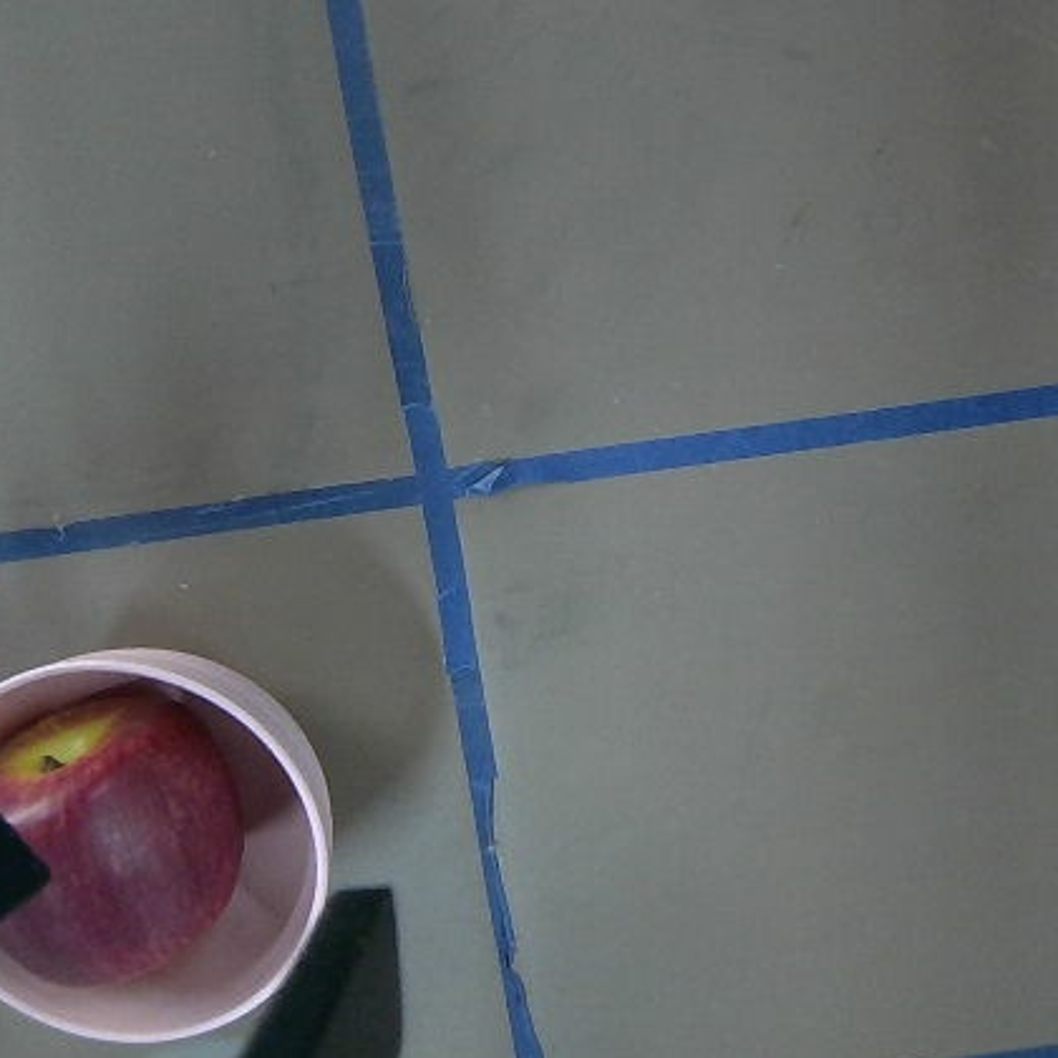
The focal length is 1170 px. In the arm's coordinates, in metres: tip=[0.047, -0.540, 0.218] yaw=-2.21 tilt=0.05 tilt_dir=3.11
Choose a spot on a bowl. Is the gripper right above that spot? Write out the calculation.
Bowl: pixel (233, 968)
Spot straight below the gripper: (683, 571)
Gap right in the picture ≈ -0.141 m
Gap up in the picture ≈ -0.112 m
Picture right, in the arm's axes = (cos(yaw), sin(yaw)) = (cos(-2.21), sin(-2.21)) = (-0.597, -0.803)
Picture up, in the arm's axes = (-sin(yaw), cos(yaw)) = (0.803, -0.597)
Move = gap right × picture right + gap up × picture up = -0.141 × (-0.597, -0.803) + (-0.112) × (0.803, -0.597) = (-0.006, 0.180) m
Goal = tip + move = (0.047, -0.540) + (-0.006, 0.180) = (0.041, -0.360) m
Length of the move = √((-0.006)² + 0.180²) = 0.180 m
Lined up (within 0.02 m)? 0.180 ≥ 0.02, so no
